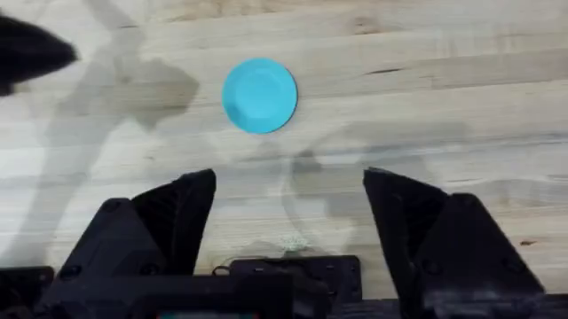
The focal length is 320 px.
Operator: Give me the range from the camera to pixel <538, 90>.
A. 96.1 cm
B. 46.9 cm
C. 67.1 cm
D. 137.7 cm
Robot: B
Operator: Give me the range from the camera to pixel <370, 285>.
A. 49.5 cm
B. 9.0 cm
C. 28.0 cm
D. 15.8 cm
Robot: A
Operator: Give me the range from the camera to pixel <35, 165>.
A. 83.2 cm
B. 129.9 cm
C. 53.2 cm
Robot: C
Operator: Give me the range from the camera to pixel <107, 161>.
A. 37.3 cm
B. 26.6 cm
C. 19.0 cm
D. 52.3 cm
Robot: D
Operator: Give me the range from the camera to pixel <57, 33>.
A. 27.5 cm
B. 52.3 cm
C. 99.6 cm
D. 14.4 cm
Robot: B
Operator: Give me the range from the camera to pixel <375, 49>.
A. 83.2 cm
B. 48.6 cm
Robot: B
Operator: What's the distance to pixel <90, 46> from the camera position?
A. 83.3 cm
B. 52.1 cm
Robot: B
